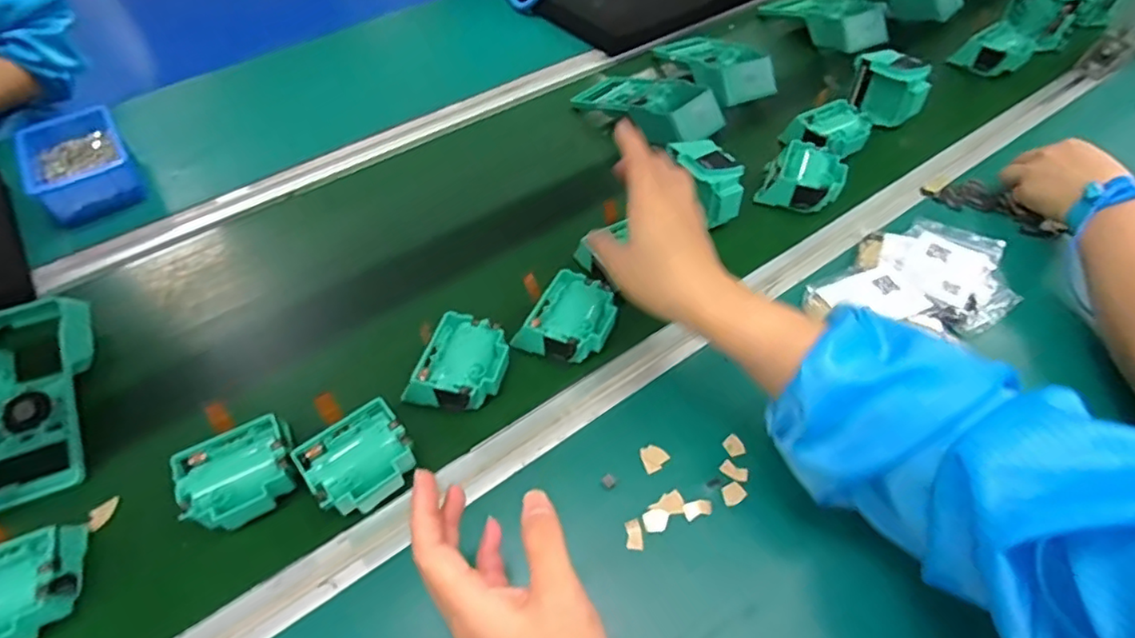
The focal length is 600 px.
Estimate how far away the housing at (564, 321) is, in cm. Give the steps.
Opposite edges: (598, 280), (548, 356)
Actual span ≈ 8.0 cm
Span in pixels = √((598 − 548)² + (356 − 280)²) = 91 px
Distance from the camera = focal length × actual span ÷ span in pixels = 600 × 8.0 ÷ 91 = 52.7 cm
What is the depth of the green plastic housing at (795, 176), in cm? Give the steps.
Opposite edges: (767, 165), (837, 196)
Actual span ≈ 8.3 cm
Span in pixels = √((837 − 767)² + (196 − 165)²) = 77 px
Distance from the camera = focal length × actual span ÷ span in pixels = 600 × 8.3 ÷ 77 = 64.7 cm
